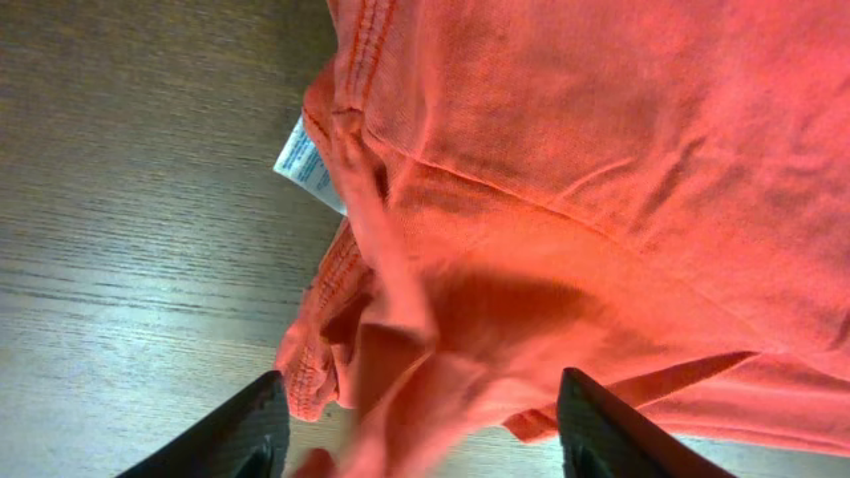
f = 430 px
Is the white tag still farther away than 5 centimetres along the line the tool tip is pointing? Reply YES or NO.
YES
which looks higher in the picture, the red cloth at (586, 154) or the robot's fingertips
In the picture, the red cloth at (586, 154) appears higher than the robot's fingertips.
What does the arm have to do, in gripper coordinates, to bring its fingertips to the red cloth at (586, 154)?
The gripper should go 5 centimetres right, 4 centimetres up and 6 centimetres forward.
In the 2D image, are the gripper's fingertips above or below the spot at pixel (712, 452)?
The gripper's fingertips appear above the spot at pixel (712, 452) in the 2D image.
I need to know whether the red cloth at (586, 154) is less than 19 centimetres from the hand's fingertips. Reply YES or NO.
YES
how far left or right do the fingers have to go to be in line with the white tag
My estimate is 5 centimetres left.
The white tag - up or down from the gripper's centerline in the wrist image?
Up.
